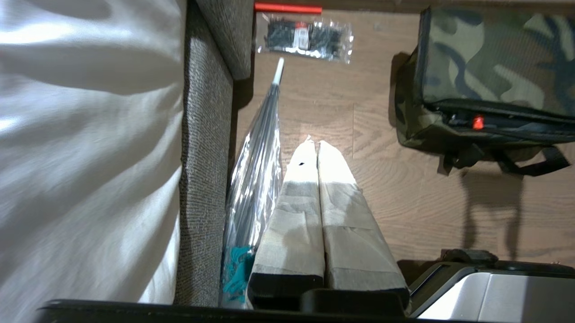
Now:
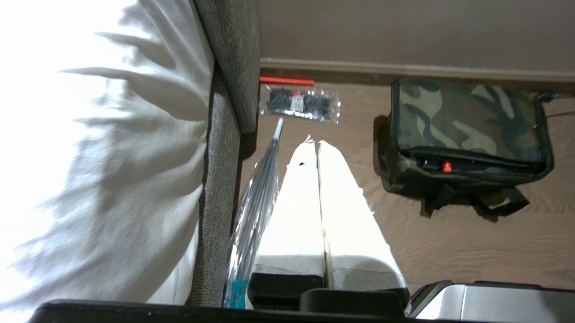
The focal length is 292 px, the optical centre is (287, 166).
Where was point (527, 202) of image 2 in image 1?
[567, 164]
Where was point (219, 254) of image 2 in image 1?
[212, 229]
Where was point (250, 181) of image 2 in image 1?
[248, 135]
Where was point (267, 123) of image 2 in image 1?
[266, 63]
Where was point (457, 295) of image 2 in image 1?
[480, 284]
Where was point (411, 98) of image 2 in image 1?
[445, 34]
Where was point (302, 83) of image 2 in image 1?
[307, 12]
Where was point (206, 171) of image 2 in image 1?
[186, 145]
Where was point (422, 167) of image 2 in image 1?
[447, 123]
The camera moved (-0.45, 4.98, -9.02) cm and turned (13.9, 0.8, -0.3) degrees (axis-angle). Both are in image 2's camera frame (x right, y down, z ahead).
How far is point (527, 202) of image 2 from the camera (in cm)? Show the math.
In image 1: (567, 164)
Lens distortion: small
Without the rotation = (567, 164) rotated by (-13.9, -0.8, 0.3) degrees = (567, 237)
Parallax in x = 567 - 527 = 40 px
Pixels from centre = 567 - 287 = 280 px
Depth = (focal length * move right - pixels from centre * move ahead) / parallax = (292 * (-0.45) - 280 * (-9.02)) / 40 = (-131.4 - (-2525.6)) / 40 = 2394.2 / 40 = 59.9 cm
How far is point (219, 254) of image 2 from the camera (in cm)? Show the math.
In image 1: (212, 229)
Lens distortion: small
Without the rotation = (212, 229) rotated by (-13.9, -0.8, 0.3) degrees = (200, 309)
Parallax in y = 309 - 254 = 55 px
Pixels from centre = 309 - 166 = 143 px
Depth = (focal length * move down - pixels from centre * move ahead) / parallax = (292 * 4.98 - 143 * (-9.02)) / 55 = (1454.16 - (-1289.86)) / 55 = 2744.02 / 55 = 49.9 cm
